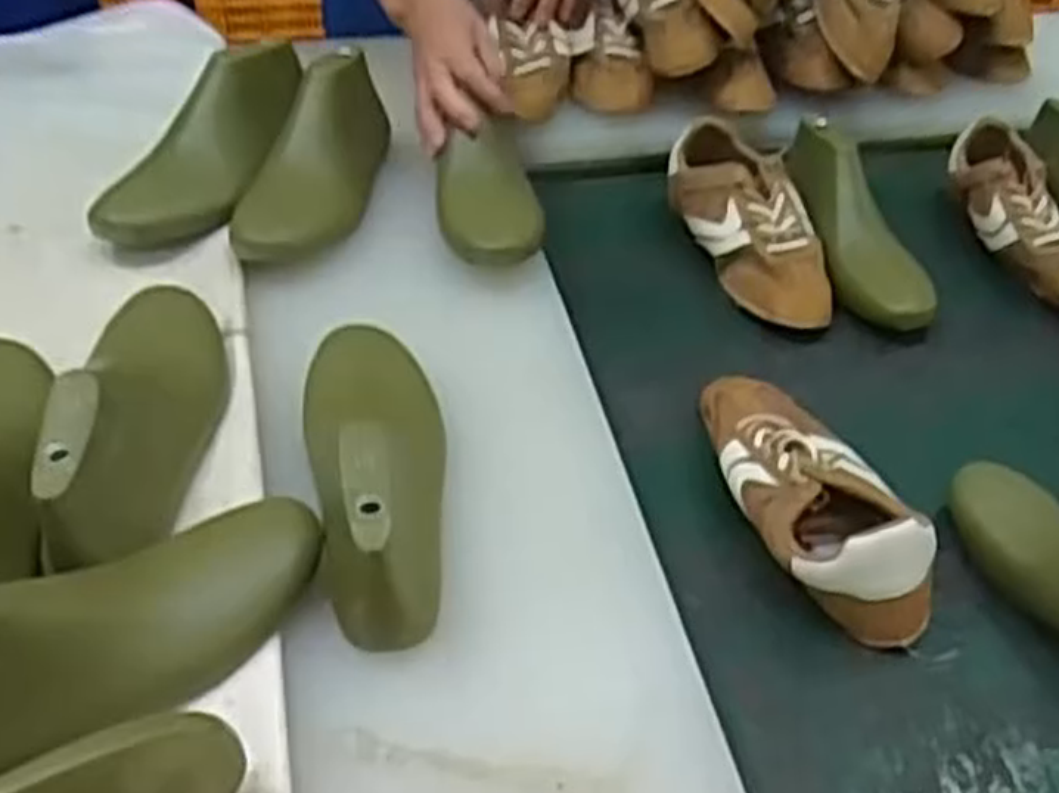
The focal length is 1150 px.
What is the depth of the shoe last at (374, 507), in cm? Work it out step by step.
Edge pixels: (372, 325), (372, 651)
Physical span across the view ≈ 20.1 cm
Span in the image = 651 - 325 = 326 px
Distance from the camera = focal length × physical span / span in the image = 1150 × 20.1 / 326 = 70.9 cm
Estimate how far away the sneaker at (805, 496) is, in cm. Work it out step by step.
Edge pixels: (699, 394), (929, 623)
Physical span across the view ≈ 22.6 cm
Span in the image = √((929 - 699)² + (623 - 394)²) = 325 px
Distance from the camera = focal length × physical span / span in the image = 1150 × 22.6 / 325 = 80.0 cm
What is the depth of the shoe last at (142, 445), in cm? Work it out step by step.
Edge pixels: (184, 288), (58, 572)
Physical span across the view ≈ 19.5 cm
Span in the image = √((184 - 58)² + (572 - 288)²) = 311 px
Distance from the camera = focal length × physical span / span in the image = 1150 × 19.5 / 311 = 72.1 cm
